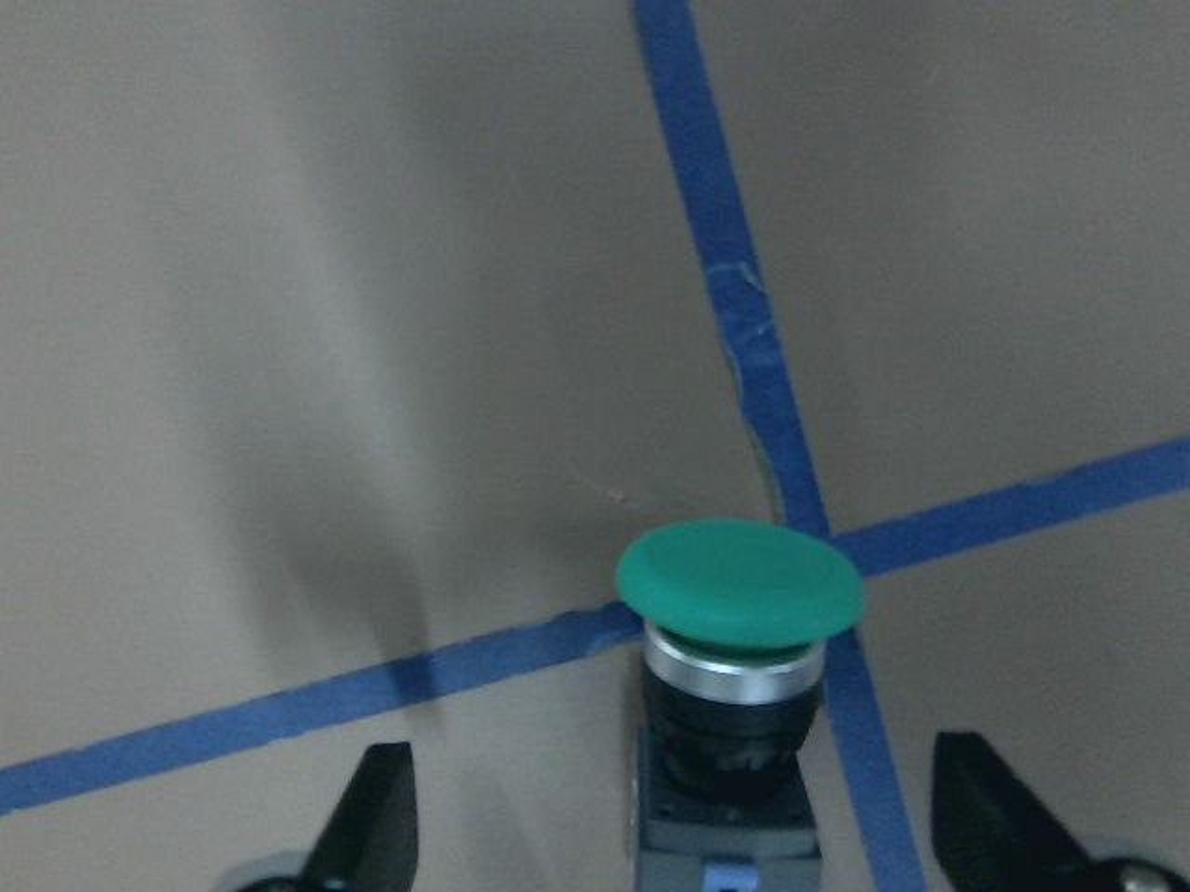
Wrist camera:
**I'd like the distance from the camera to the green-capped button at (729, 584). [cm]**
13.2

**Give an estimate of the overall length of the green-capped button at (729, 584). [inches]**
1.5

